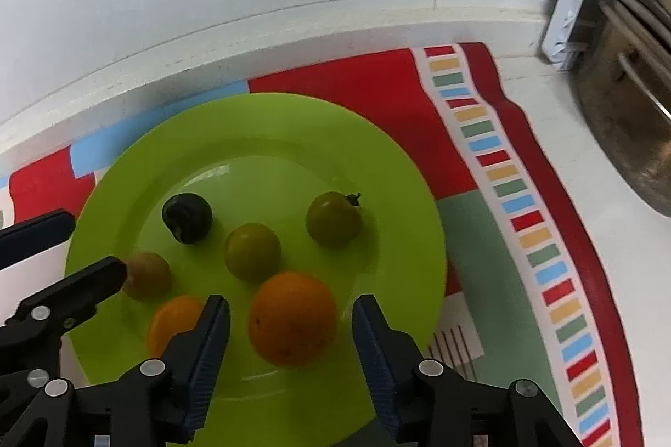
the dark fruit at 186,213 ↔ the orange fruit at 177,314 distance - 56 millimetres
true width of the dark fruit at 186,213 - 25 millimetres
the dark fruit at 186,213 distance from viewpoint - 173 millimetres
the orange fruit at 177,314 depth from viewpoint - 141 millimetres
